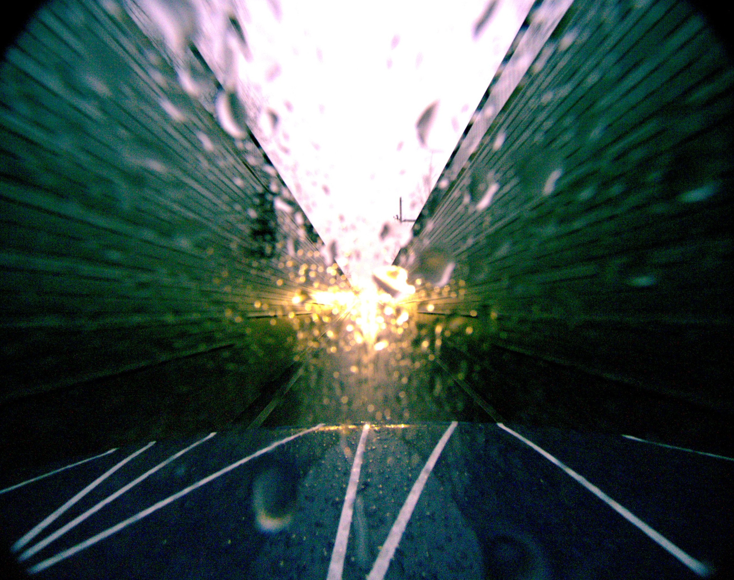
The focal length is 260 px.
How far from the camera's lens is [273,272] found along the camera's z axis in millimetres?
7273

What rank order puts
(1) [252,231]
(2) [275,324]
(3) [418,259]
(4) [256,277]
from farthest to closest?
(3) [418,259] → (2) [275,324] → (4) [256,277] → (1) [252,231]

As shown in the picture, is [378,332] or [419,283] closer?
[378,332]

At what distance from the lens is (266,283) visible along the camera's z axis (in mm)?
6715

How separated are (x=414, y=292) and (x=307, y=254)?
528cm

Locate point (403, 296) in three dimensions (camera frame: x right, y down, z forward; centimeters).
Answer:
(221, 20, 1602)

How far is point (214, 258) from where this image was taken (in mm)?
4466

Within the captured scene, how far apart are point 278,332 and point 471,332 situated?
17.3 feet

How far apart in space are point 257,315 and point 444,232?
216 inches

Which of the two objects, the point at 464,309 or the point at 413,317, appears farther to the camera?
the point at 413,317

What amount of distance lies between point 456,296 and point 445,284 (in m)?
0.95

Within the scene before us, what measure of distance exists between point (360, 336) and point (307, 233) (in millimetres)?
5818

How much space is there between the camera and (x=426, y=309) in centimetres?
978

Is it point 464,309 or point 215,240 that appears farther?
point 464,309

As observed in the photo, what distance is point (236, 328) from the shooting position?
5162 mm

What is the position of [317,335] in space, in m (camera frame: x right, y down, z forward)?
(-1.91, 1.60, 9.68)

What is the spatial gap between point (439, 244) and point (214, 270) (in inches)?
236

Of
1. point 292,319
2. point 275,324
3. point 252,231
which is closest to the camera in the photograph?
point 252,231

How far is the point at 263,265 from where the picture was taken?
5.69m

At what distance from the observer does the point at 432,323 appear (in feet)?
29.4

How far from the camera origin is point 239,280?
5375 mm

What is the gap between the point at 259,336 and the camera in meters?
6.21

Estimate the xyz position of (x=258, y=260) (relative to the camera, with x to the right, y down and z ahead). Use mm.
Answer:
(-2404, -702, 5662)
